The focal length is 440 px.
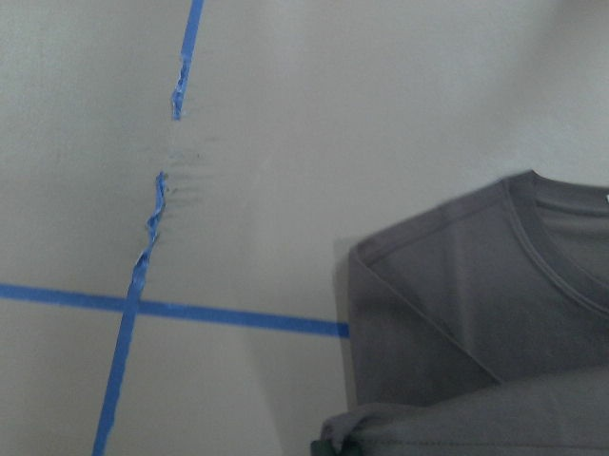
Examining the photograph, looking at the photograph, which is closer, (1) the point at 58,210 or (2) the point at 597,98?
(1) the point at 58,210

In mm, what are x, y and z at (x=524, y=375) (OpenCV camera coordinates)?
(144, 95, 289)

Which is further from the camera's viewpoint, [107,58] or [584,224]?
[107,58]

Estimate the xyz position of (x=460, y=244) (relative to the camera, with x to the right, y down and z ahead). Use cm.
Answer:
(11.0, 1.0, 31.5)

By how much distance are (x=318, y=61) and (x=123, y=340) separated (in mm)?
259

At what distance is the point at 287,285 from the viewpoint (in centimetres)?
30.8

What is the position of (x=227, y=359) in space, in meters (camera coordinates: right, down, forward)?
(-0.051, 0.086, 0.294)

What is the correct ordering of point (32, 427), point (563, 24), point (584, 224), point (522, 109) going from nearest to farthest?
1. point (32, 427)
2. point (584, 224)
3. point (522, 109)
4. point (563, 24)

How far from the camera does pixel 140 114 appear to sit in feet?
1.14

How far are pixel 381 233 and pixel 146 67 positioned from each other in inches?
9.10

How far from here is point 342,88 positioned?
35.4cm

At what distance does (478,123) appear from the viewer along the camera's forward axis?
1.132 feet

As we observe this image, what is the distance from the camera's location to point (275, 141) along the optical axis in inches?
13.40

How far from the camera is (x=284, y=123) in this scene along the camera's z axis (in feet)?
1.13

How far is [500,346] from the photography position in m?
0.29

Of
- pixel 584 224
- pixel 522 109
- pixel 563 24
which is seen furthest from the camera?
pixel 563 24

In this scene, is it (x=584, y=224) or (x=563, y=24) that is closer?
(x=584, y=224)

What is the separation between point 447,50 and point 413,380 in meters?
0.26

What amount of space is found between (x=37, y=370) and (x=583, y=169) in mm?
414

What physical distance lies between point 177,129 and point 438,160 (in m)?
0.20

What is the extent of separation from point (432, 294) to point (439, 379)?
0.06m

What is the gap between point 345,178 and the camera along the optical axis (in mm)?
332

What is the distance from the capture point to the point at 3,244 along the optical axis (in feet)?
1.04
